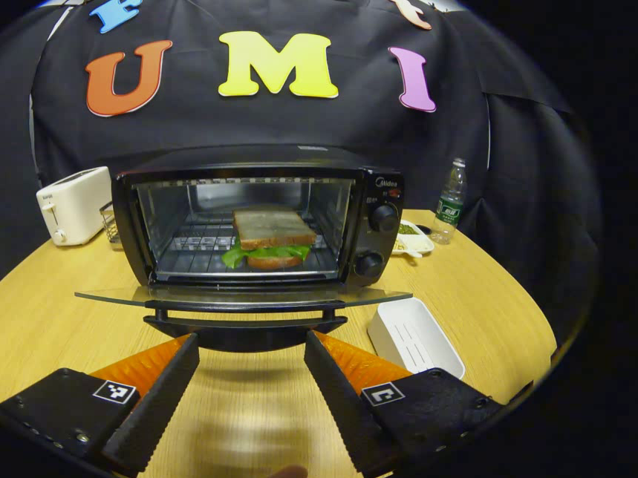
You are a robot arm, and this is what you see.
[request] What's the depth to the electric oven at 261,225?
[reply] Roughly 0.296 m
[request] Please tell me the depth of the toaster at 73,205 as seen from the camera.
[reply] Roughly 0.264 m
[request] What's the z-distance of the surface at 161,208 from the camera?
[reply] Roughly 0.259 m
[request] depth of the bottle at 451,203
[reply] Roughly 0.434 m
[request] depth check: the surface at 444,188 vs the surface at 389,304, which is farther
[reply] The surface at 444,188
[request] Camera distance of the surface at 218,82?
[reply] Roughly 0.441 m
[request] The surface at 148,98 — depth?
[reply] Roughly 0.396 m
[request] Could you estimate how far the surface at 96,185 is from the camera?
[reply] Roughly 0.344 m
